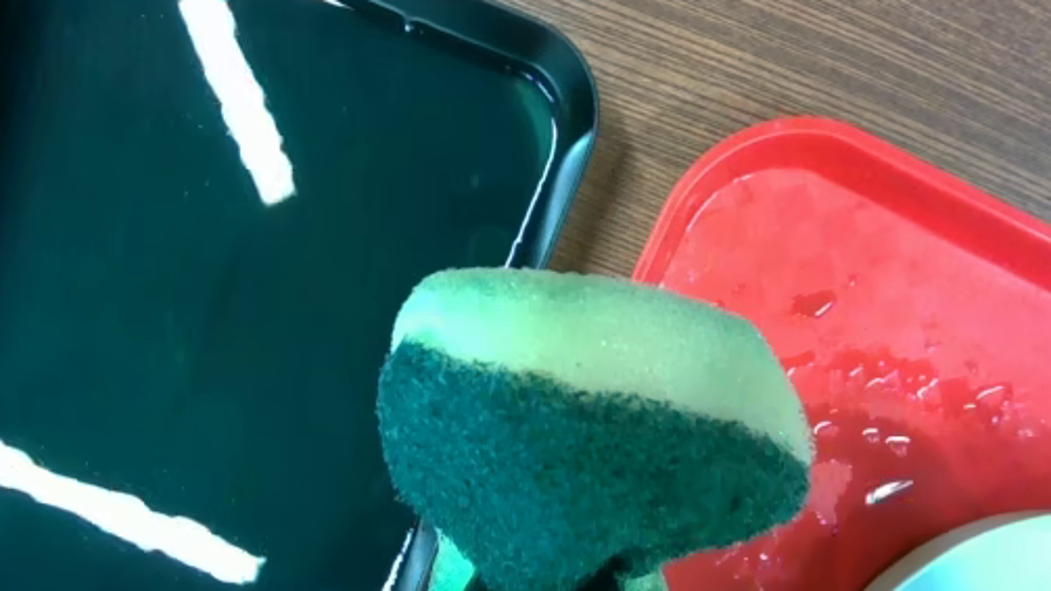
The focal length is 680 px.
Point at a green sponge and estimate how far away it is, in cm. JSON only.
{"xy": [594, 418], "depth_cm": 7.3}
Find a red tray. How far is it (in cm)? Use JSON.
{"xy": [997, 362], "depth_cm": 24.6}
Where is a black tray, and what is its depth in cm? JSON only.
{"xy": [143, 285], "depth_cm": 21.9}
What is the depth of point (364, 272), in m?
0.224
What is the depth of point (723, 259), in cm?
23.2
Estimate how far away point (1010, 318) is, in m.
0.243
